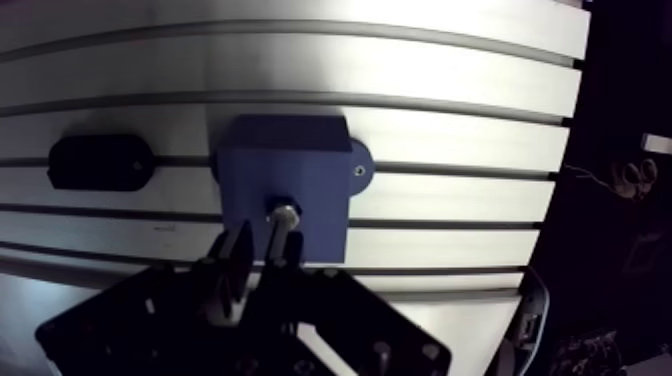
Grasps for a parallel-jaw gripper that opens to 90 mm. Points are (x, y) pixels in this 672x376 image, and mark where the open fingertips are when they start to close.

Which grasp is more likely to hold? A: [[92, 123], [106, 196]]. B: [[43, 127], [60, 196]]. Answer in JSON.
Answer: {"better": "A", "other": "slips"}

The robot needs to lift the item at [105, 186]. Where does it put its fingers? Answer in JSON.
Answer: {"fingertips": [[84, 116], [110, 203]]}

